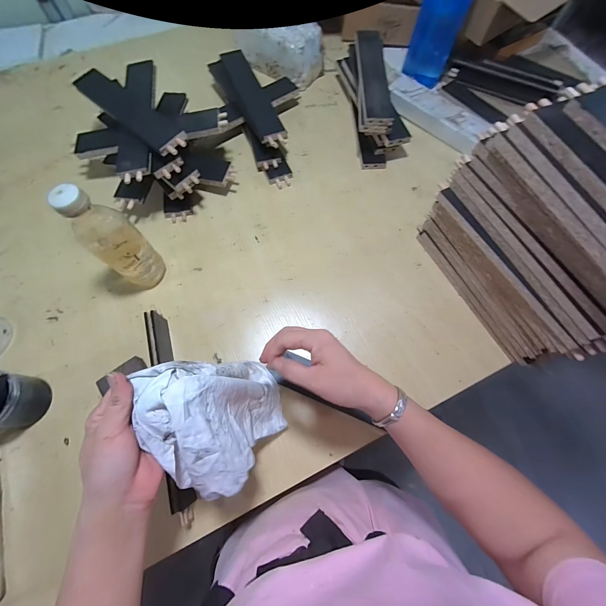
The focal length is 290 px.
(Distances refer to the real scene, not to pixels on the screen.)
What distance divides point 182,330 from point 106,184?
408 millimetres

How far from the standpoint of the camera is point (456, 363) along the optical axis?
19.63 inches

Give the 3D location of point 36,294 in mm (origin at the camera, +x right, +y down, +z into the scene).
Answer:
(-489, -15, 526)

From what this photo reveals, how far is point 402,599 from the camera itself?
0.629ft

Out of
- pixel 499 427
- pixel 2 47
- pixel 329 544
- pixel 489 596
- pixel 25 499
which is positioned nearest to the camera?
pixel 489 596

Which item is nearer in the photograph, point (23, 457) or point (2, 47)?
point (23, 457)

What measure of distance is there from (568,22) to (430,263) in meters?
1.985

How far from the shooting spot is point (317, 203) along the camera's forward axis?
614mm

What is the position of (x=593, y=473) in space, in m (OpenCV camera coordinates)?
(1.298, 0.762, 1.284)

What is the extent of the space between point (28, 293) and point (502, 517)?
2.516 ft

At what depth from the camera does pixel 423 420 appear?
0.950 feet

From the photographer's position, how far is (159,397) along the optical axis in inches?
10.03

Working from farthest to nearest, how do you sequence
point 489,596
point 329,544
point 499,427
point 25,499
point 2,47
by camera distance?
point 499,427 → point 2,47 → point 25,499 → point 329,544 → point 489,596

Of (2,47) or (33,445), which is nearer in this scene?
(33,445)

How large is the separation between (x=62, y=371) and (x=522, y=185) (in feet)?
2.398

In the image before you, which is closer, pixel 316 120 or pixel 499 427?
pixel 316 120

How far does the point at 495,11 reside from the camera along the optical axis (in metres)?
0.634

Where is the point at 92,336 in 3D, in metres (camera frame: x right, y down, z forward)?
(-0.370, 0.059, 0.505)

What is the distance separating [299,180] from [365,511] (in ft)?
1.975

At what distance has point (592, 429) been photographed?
1.338 m

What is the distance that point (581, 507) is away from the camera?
1.243 metres

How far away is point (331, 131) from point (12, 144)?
73.1 cm

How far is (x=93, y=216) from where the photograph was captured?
39.1cm
